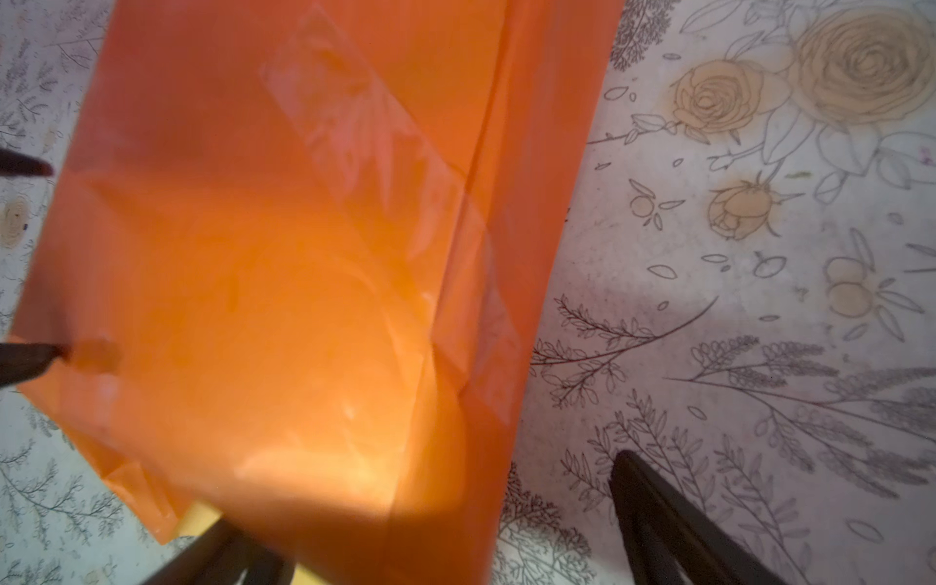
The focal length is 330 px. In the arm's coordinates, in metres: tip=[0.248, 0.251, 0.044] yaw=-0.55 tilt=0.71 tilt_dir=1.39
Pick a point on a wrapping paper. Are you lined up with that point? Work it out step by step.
Wrapping paper: at (294, 259)
Going straight down, the gripper lands at: (490, 443)
Offset right in the image ≈ -0.019 m
Offset up in the image ≈ 0.048 m
Image right, in the arm's axes = (cos(yaw), sin(yaw)) = (cos(-0.55), sin(-0.55)) = (0.853, -0.523)
Image up, in the arm's axes = (-sin(yaw), cos(yaw)) = (0.523, 0.853)
Move = offset right × image right + offset up × image up = -0.019 × (0.853, -0.523) + 0.048 × (0.523, 0.853) = (0.009, 0.051) m
New position = tip + move = (0.248, 0.251) + (0.009, 0.051) = (0.257, 0.302) m
Distance to move = √(0.009² + 0.051²) = 0.052 m
Lined up (within 0.02 m)? 0.052 ≥ 0.02, so no
